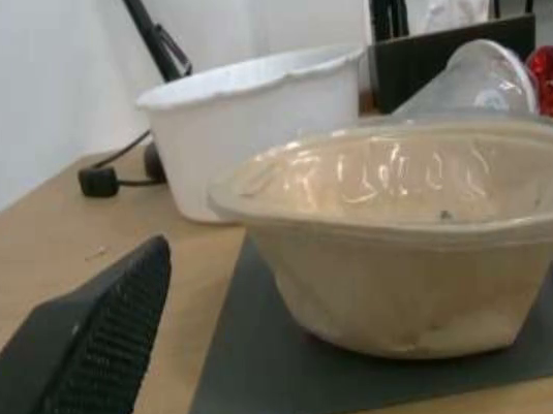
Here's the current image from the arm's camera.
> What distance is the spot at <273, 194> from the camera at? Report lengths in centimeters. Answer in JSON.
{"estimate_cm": 29.8}
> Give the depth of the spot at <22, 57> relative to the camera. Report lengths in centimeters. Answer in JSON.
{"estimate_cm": 83.0}
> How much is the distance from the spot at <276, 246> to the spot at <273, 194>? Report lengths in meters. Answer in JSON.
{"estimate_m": 0.072}
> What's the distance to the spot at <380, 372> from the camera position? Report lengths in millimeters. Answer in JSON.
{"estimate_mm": 231}
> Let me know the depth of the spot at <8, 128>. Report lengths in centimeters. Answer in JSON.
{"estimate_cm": 85.9}
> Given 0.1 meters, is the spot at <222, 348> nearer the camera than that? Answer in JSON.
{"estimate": false}
